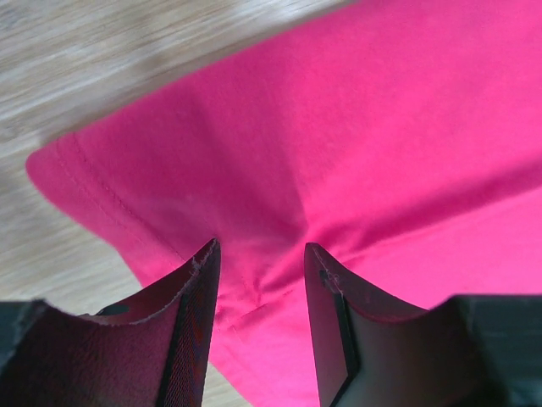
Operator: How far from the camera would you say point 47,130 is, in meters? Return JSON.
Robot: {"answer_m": 0.116}
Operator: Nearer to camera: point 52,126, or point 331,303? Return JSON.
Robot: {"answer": "point 331,303"}
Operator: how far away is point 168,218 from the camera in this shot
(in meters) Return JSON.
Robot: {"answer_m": 0.142}
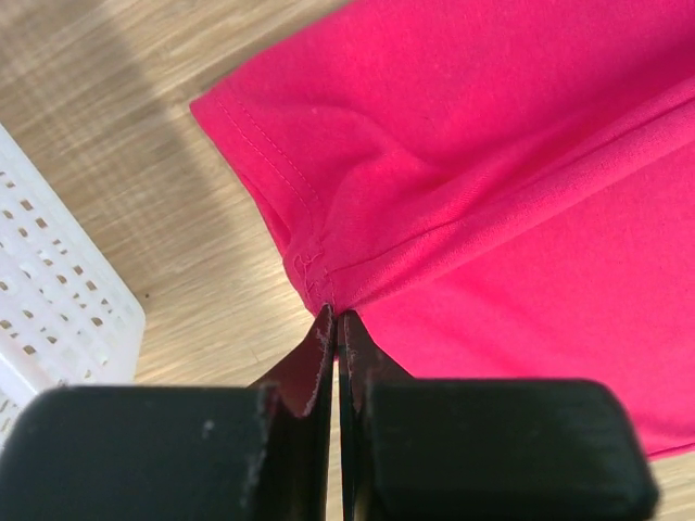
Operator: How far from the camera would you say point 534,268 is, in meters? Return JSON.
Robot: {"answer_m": 0.220}
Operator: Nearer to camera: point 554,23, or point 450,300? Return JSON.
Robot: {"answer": "point 554,23"}
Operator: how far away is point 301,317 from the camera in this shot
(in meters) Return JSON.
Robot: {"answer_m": 0.233}
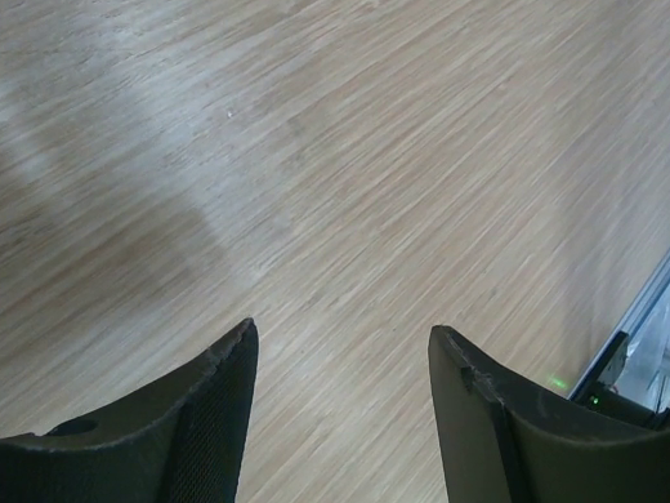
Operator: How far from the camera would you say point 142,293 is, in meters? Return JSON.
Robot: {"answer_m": 0.154}
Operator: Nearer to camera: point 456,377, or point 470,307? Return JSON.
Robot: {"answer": "point 456,377"}
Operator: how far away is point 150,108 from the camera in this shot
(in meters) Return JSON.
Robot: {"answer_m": 0.140}
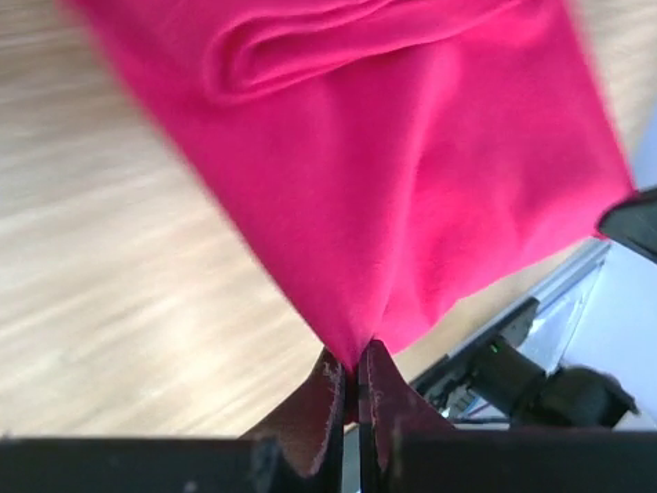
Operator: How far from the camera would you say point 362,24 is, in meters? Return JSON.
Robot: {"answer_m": 0.188}
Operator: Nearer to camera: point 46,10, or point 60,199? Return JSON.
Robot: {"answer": "point 46,10"}
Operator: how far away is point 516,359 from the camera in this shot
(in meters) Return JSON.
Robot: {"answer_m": 0.526}
